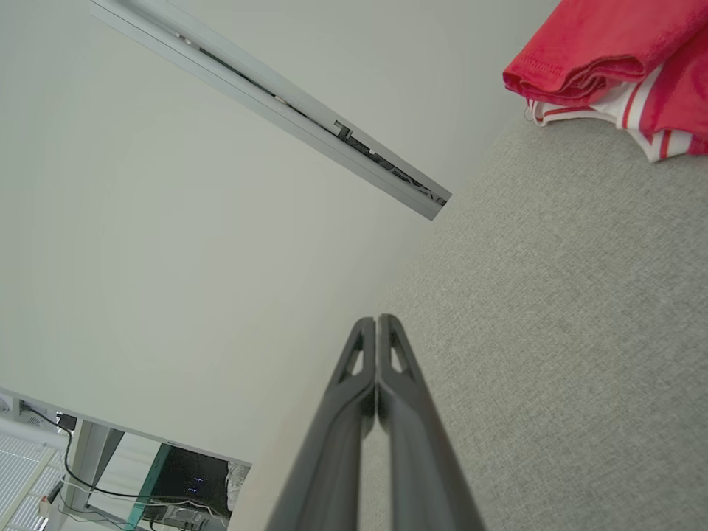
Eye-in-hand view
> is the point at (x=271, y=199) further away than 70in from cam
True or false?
false
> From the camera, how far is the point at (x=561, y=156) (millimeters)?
I'd say 256mm.
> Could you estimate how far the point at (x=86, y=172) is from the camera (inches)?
About 27in.
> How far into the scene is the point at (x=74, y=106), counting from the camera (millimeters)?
Somewhere near 642mm.
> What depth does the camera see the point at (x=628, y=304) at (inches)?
I'd estimate 6in.
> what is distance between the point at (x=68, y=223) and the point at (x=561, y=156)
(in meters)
They're about 0.86m apart.
